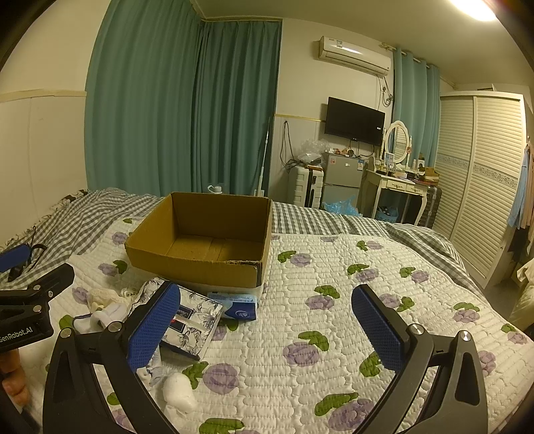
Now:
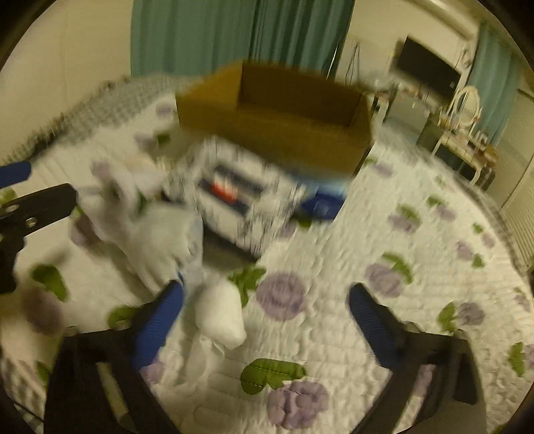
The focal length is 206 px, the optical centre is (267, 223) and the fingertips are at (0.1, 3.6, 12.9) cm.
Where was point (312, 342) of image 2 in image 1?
[245, 405]
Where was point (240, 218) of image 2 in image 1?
[179, 332]
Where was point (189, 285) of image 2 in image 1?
[156, 378]
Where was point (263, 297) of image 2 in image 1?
[208, 381]
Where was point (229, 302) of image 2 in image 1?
[183, 386]
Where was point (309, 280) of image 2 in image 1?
[238, 366]
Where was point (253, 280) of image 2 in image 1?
[200, 371]
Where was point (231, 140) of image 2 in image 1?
[167, 276]
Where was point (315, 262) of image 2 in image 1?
[242, 353]
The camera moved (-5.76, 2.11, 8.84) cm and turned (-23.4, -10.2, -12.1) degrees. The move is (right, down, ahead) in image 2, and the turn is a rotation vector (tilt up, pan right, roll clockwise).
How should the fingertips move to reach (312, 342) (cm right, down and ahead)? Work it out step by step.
In image 1: (245, 405)
Lens distortion: too large to triangulate
Depth ≈ 13.9 cm
Right of the camera ≈ 3.6 cm
Down from the camera ≈ 9.3 cm
From the fingertips = (right, down, depth) - fingertips = (3.6, 9.3, 13.9) - (0.1, 3.6, 12.9) = (3.5, 5.7, 1.0) cm
Between the fingers? no
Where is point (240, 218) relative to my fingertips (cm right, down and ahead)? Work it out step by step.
In image 1: (179, 332)
Lens distortion: too large to triangulate
Depth ≈ 16.4 cm
Right of the camera = (x - centre x) × depth / focal length = (240 - 267) × 16.4 / 206 = -2.1 cm
Down from the camera = (y - centre y) × depth / focal length = (218 - 223) × 16.4 / 206 = -0.4 cm
From the fingertips = (right, down, depth) - fingertips = (-2.1, -0.4, 16.4) - (0.1, 3.6, 12.9) = (-2.2, -4.0, 3.5) cm
Between the fingers? no
